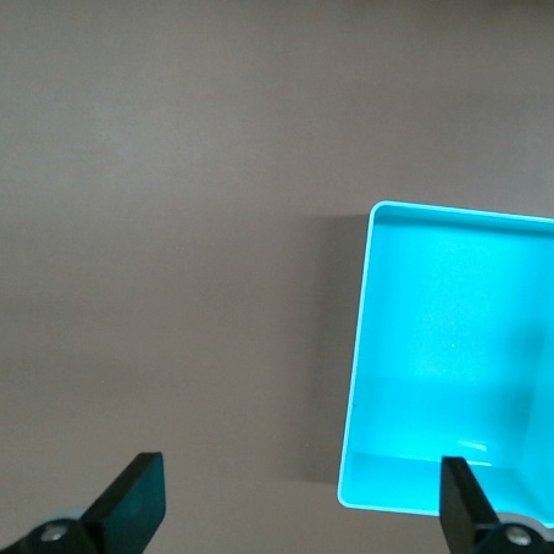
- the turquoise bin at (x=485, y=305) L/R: Right
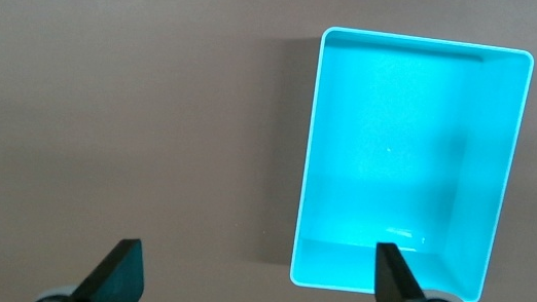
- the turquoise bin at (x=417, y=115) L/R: Right
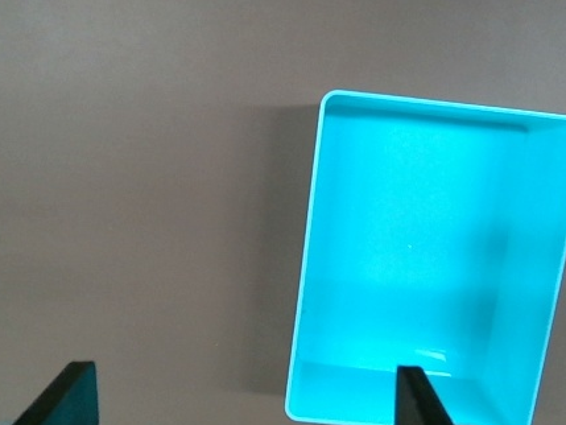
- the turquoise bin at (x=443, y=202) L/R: Right
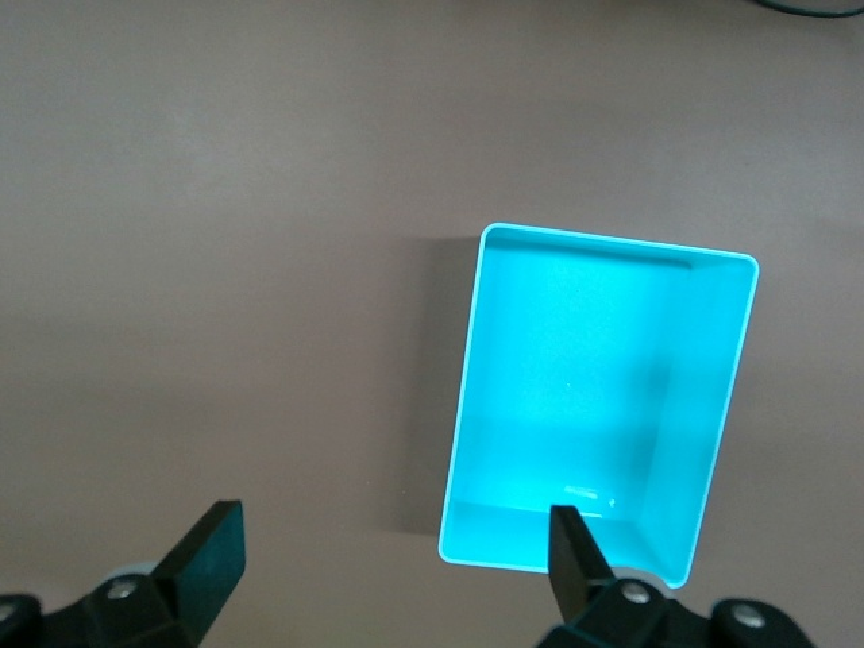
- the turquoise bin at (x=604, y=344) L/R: Right
